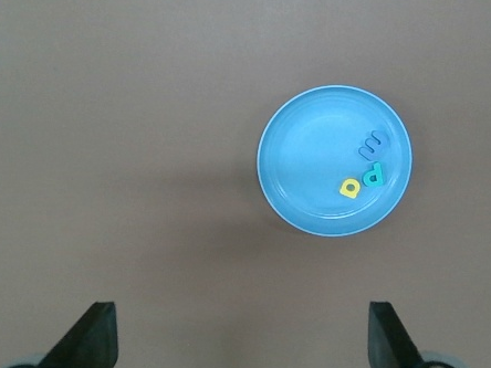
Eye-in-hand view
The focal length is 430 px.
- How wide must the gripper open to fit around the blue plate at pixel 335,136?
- 19.6 cm
